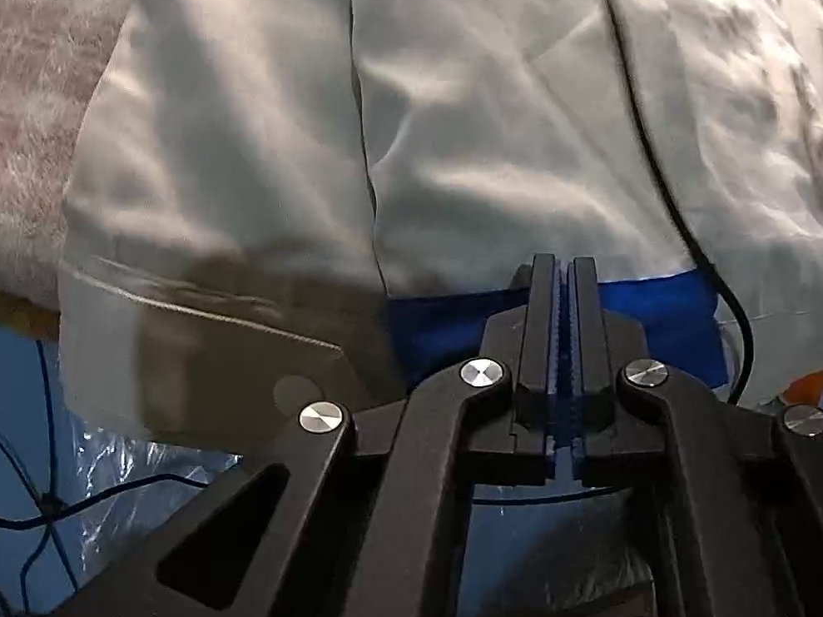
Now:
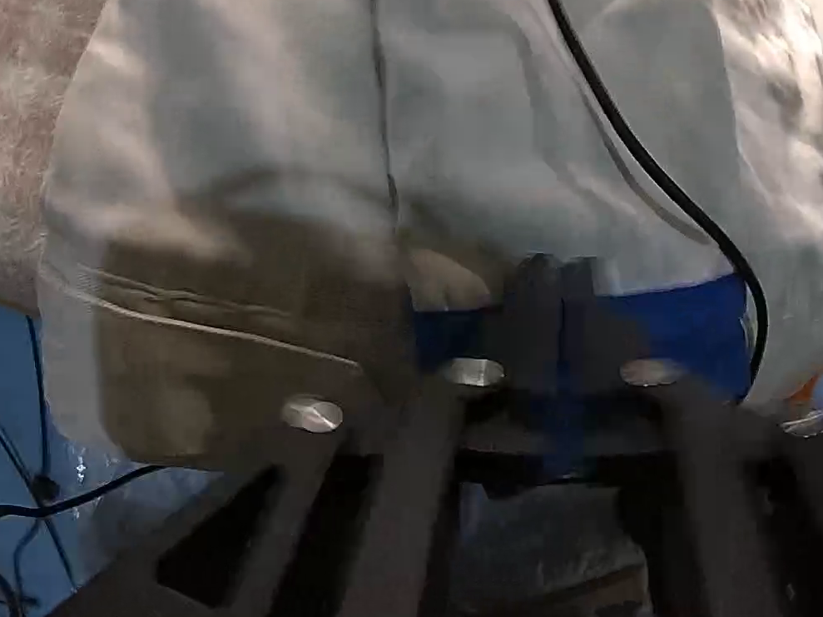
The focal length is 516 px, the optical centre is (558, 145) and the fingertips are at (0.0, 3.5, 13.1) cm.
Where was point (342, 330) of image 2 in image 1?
[326, 319]
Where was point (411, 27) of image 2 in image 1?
[385, 52]
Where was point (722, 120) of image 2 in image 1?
[686, 131]
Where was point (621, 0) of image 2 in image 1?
[586, 23]
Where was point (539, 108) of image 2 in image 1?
[509, 121]
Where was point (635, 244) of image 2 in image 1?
[604, 243]
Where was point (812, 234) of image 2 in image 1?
[785, 236]
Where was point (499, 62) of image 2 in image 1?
[470, 81]
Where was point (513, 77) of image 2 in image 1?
[483, 94]
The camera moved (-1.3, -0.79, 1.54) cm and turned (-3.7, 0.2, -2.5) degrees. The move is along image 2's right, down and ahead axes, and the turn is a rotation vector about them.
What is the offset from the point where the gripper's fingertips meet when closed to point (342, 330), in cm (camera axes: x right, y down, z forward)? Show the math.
In image 1: (326, 319)
Lens distortion: large, but it has little effect on this depth
Corrected for the turn = (326, 319) rotated by (3.7, -0.2, 2.5) degrees = (322, 273)
Parallax in y = 273 − 330 = -57 px
Pixels from centre = 273 − 145 = 128 px
Depth = (focal length × move down − pixels from centre × move ahead) / parallax = (516 × (-0.79) − 128 × 1.54) / (-57) = (-407.64 − 197.12) / (-57) = -604.76 / (-57) = 10.6 cm
Right of the camera ≈ -5.0 cm
Down from the camera ≈ 4.3 cm
Offset = (right, down, depth) − fingertips = (-5.0, 4.3, 10.6) − (0.0, 3.5, 13.1) = (-5.0, 0.8, -2.5) cm
If I closed now, would that point be between the fingertips? no
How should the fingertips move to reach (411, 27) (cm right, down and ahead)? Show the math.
In image 1: (385, 52)
Lens distortion: too large to triangulate
Depth ≈ 13.7 cm
Right of the camera ≈ -4.1 cm
Down from the camera ≈ -3.3 cm
Offset = (right, down, depth) − fingertips = (-4.1, -3.3, 13.7) − (0.0, 3.5, 13.1) = (-4.1, -6.8, 0.6) cm
If I closed now, would that point be between the fingertips? no
